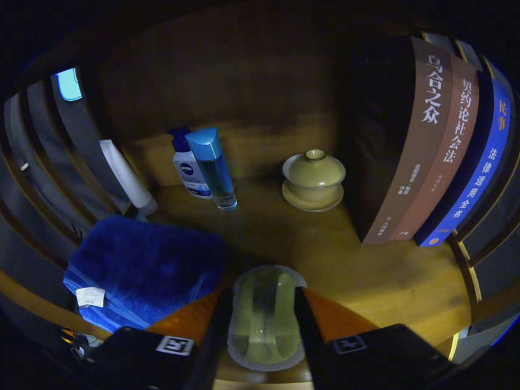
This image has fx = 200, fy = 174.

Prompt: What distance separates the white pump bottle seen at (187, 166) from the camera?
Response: 0.282 metres

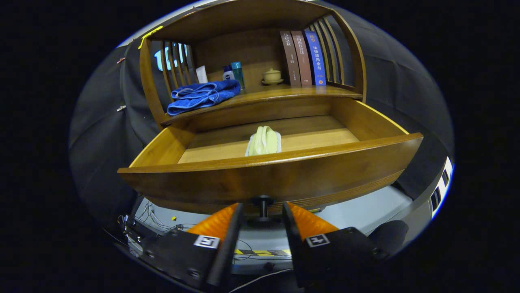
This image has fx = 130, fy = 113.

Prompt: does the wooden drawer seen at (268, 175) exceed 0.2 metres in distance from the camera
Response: No

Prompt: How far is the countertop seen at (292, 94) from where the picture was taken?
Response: 0.266 metres

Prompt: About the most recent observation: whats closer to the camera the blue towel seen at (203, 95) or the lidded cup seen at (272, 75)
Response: The blue towel

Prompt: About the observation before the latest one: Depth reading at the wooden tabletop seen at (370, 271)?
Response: 0.194 metres

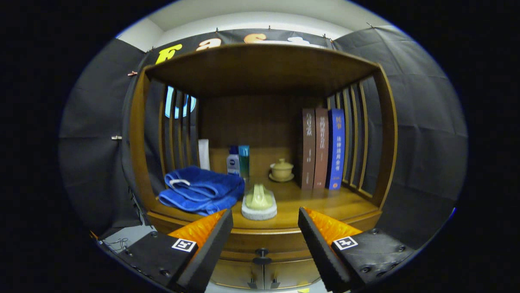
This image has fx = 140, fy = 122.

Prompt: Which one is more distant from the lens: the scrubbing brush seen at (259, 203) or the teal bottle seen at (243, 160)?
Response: The teal bottle

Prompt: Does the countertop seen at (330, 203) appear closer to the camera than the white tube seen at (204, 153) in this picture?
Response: Yes

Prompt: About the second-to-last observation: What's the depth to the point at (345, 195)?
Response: 0.140 metres

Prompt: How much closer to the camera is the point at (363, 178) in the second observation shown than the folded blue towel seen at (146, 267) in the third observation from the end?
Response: 0.043 metres

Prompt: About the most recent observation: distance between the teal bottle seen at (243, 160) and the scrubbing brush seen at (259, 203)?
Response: 0.247 metres

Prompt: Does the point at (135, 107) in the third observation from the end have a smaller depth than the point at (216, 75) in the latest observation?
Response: Yes

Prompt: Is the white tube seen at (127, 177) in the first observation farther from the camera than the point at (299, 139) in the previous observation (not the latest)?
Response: No

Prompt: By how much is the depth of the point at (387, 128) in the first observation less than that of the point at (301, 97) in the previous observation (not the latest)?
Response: 0.114 metres

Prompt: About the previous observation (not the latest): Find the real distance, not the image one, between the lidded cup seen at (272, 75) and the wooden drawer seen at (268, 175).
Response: 0.476 metres

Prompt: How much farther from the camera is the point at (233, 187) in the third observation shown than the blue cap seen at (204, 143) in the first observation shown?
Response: 0.129 metres

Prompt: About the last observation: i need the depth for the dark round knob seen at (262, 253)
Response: 0.185 metres

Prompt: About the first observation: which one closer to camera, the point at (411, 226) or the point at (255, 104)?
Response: The point at (411, 226)

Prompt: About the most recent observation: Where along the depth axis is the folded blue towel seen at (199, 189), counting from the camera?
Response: 0.288 metres

